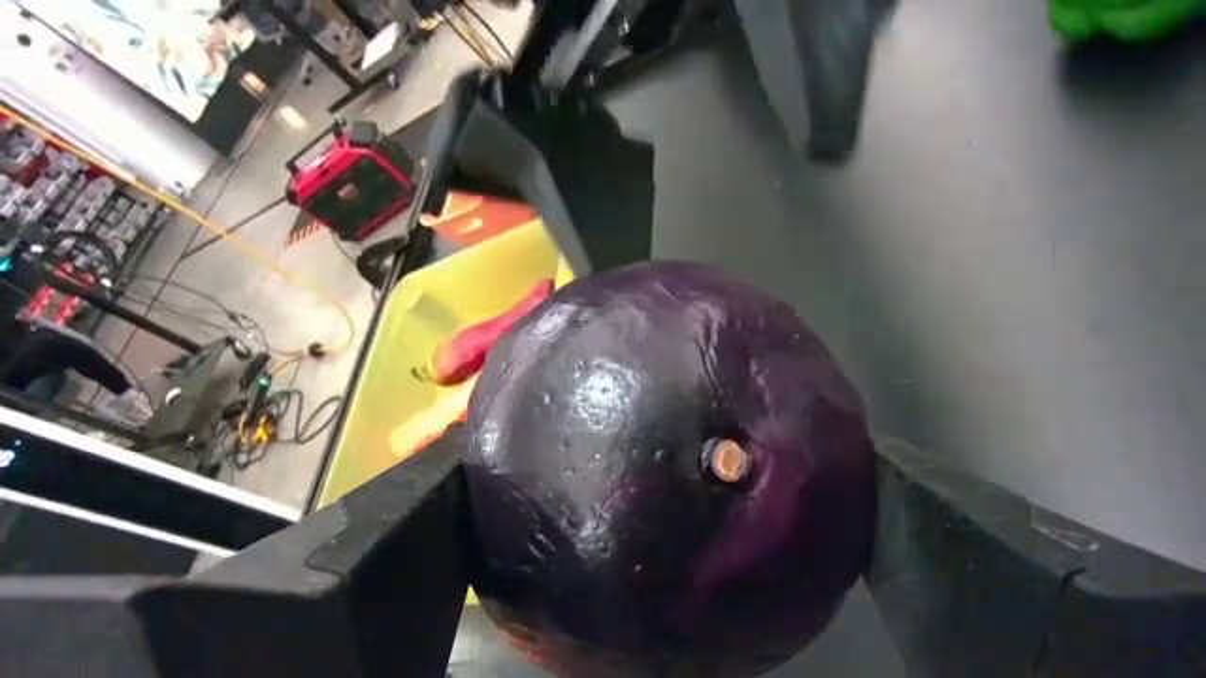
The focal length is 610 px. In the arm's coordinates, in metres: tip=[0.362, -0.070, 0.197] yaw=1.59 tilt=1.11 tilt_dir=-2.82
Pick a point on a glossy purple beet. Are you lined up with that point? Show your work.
Glossy purple beet: pixel (671, 469)
Going straight down, the gripper lands at: (664, 451)
Gap right in the picture ≈ 0.011 m
Gap up in the picture ≈ -0.016 m
Picture right, in the arm's axes = (cos(yaw), sin(yaw)) = (cos(1.59), sin(1.59)) = (-0.019, 1.000)
Picture up, in the arm's axes = (-sin(yaw), cos(yaw)) = (-1.000, -0.019)
Move = gap right × picture right + gap up × picture up = 0.011 × (-0.019, 1.000) + (-0.016) × (-1.000, -0.019) = (0.016, 0.011) m
Goal = tip + move = (0.362, -0.070) + (0.016, 0.011) = (0.378, -0.059) m
Distance to move = √(0.016² + 0.011²) = 0.019 m
Lined up (within 0.02 m)? 0.019 < 0.02, so yes
